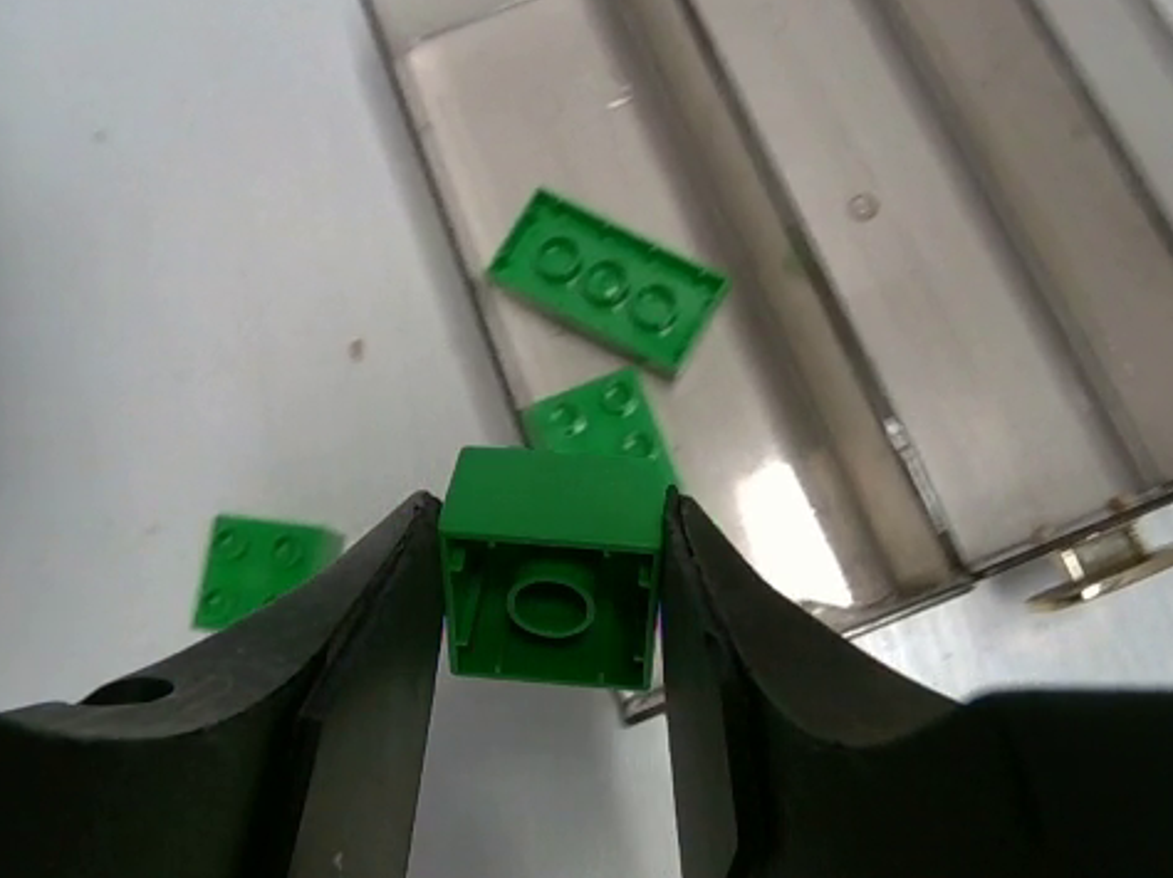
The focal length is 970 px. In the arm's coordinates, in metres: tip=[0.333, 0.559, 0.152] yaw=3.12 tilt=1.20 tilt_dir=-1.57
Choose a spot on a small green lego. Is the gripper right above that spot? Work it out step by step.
Small green lego: at (548, 532)
Where the gripper would land: (553, 518)
Offset right in the image ~ 0.000 m
Offset up in the image ~ -0.005 m
Image right, in the arm's axes = (cos(yaw), sin(yaw)) = (cos(3.12), sin(3.12)) = (-1.000, 0.022)
Image up, in the arm's axes = (-sin(yaw), cos(yaw)) = (-0.022, -1.000)
Move = offset right * image right + offset up * image up = 0.000 * (-1.000, 0.022) + (-0.005) * (-0.022, -1.000) = (0.000, 0.005) m
New position = tip + move = (0.333, 0.559) + (0.000, 0.005) = (0.333, 0.564) m
Length of the move = sqrt(0.000**2 + 0.005**2) = 0.005 m
Lined up (within 0.02 m)? 0.005 < 0.02, so yes
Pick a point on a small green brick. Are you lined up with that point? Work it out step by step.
Small green brick: at (607, 283)
Where the gripper would land: (553, 518)
Offset right in the image ~ 0.004 m
Offset up in the image ~ 0.093 m
Image right, in the arm's axes = (cos(yaw), sin(yaw)) = (cos(3.12), sin(3.12)) = (-1.000, 0.022)
Image up, in the arm's axes = (-sin(yaw), cos(yaw)) = (-0.022, -1.000)
Move = offset right * image right + offset up * image up = 0.004 * (-1.000, 0.022) + 0.093 * (-0.022, -1.000) = (-0.006, -0.093) m
New position = tip + move = (0.333, 0.559) + (-0.006, -0.093) = (0.327, 0.466) m
Length of the move = sqrt((-0.006)**2 + (-0.093)**2) = 0.093 m
Lined up (within 0.02 m)? 0.093 >= 0.02, so no
